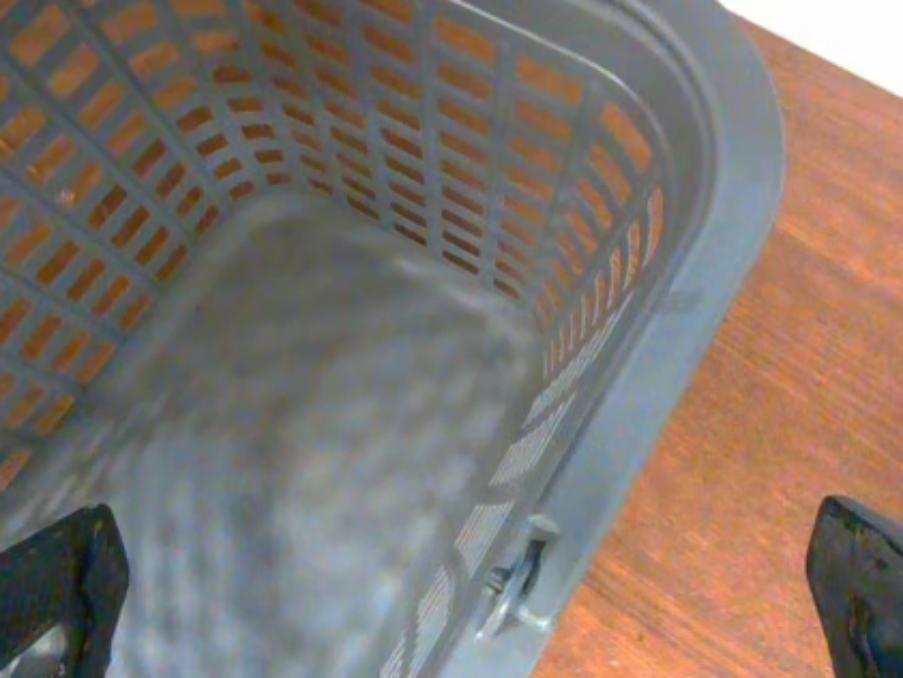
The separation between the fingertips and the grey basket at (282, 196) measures 404 mm.
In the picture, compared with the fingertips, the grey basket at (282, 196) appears higher.
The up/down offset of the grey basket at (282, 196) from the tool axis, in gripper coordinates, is 74 mm down.
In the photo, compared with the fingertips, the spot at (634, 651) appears lower.
